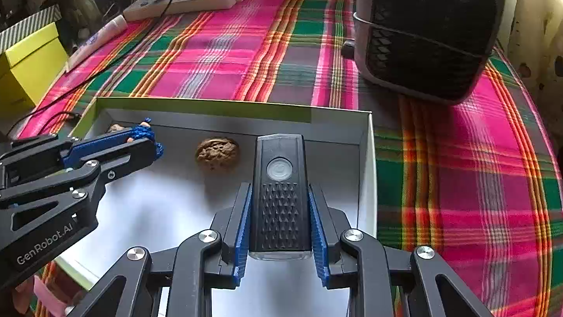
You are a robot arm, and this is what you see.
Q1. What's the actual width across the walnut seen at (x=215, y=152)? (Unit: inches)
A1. 0.8 in

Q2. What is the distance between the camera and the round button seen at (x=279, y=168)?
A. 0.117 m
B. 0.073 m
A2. A. 0.117 m

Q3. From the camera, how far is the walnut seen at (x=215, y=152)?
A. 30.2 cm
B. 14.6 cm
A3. B. 14.6 cm

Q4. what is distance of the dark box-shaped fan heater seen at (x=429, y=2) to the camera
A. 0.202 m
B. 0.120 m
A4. B. 0.120 m

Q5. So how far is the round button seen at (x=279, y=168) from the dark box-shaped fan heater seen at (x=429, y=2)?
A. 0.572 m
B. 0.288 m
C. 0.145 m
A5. C. 0.145 m

